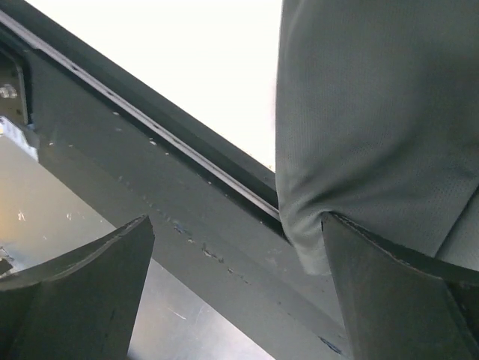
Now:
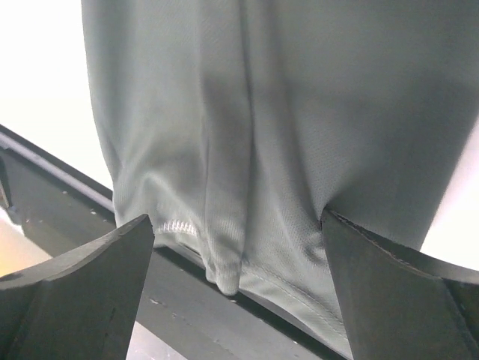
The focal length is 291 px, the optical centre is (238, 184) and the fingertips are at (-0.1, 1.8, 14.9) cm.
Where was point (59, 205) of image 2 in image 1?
[102, 128]
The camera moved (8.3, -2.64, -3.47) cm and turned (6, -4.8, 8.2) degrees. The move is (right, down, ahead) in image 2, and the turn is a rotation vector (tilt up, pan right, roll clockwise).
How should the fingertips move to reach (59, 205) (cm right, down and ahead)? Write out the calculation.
In image 1: (102, 128)
Lens distortion: small
Corrected for the turn = (102, 128) rotated by (-6, 4.8, -8.2) degrees = (128, 178)
Parallax in x = 128 - 59 = 69 px
Pixels from centre = 128 - 238 = -110 px
Depth = (focal length × move right - pixels from centre × move ahead) / parallax = (291 × 8.3 - (-110) × (-3.47)) / 69 = (2415.3 - 381.7) / 69 = 2033.6 / 69 = 29.5 cm
Right of the camera ≈ -18.3 cm
Down from the camera ≈ 2.1 cm
From the fingertips = (right, down, depth) - fingertips = (-18.3, 2.1, 29.5) - (-0.1, 1.8, 14.9) = (-18.2, 0.3, 14.6) cm
Between the fingers? no
